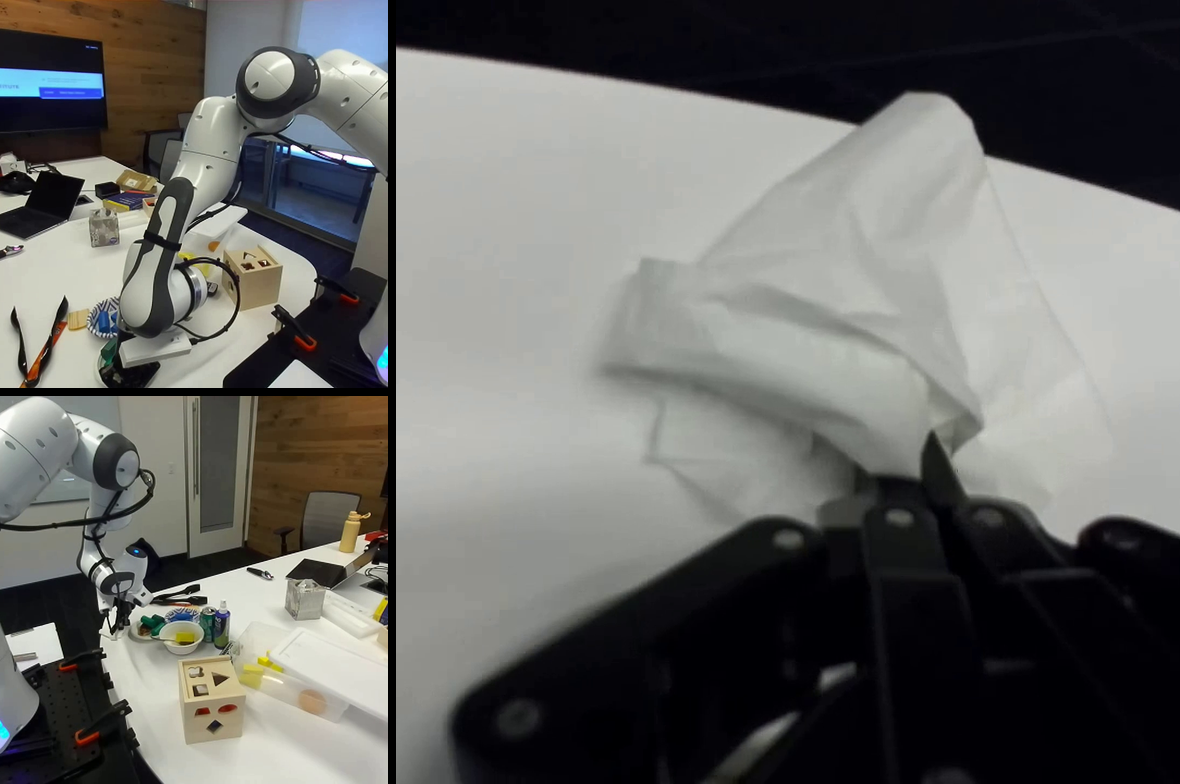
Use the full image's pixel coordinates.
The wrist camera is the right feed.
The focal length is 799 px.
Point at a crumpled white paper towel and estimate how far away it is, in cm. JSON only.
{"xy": [831, 295], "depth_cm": 15.8}
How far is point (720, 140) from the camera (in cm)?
16.4
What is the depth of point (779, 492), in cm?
16.9
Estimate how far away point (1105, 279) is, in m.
0.195
